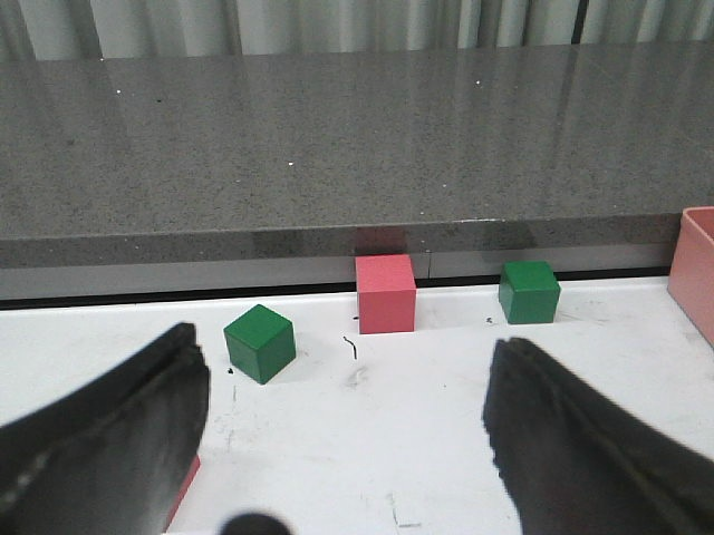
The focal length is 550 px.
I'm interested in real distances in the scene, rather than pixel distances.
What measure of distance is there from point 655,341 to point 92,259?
59.9cm

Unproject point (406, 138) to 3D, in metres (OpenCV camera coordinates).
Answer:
(0.068, -0.145, 0.761)

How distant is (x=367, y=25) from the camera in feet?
3.606

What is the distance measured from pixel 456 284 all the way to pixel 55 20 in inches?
36.95

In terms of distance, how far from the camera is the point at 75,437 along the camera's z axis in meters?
0.070

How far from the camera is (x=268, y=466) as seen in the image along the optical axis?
460mm

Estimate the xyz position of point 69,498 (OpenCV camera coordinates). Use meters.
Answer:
(-0.036, 0.032, 0.069)

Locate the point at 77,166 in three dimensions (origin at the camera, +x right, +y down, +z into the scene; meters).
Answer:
(-0.361, -0.098, 0.710)

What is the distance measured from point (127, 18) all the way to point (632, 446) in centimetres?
119.0

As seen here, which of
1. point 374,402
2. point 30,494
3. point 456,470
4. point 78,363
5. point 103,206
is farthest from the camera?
point 103,206

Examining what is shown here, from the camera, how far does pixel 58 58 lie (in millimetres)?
1099

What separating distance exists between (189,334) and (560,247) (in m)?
0.578

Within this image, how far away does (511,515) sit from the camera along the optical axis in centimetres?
42.2

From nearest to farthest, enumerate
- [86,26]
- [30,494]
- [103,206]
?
1. [30,494]
2. [103,206]
3. [86,26]

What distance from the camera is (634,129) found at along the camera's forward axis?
2.514 ft

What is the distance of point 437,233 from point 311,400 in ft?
0.723

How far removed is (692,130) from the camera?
759 millimetres

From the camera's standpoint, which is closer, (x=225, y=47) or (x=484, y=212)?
(x=484, y=212)

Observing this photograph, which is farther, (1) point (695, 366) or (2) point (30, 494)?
(1) point (695, 366)

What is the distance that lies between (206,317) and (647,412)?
44.9cm

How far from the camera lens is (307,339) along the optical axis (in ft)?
1.901

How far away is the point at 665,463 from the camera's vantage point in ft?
0.230

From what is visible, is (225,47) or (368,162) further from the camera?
(225,47)
